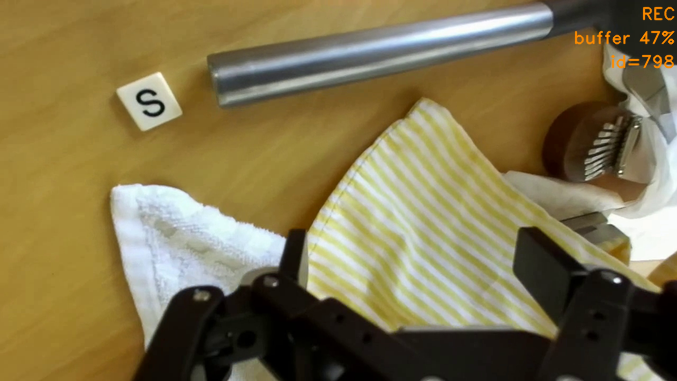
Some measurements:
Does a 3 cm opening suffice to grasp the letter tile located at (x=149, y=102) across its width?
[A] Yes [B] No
A
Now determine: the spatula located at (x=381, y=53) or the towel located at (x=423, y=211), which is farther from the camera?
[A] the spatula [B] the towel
B
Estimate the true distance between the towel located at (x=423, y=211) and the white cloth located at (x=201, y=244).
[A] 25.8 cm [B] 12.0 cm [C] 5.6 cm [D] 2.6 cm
B
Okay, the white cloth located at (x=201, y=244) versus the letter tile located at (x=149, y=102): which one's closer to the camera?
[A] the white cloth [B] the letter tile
B
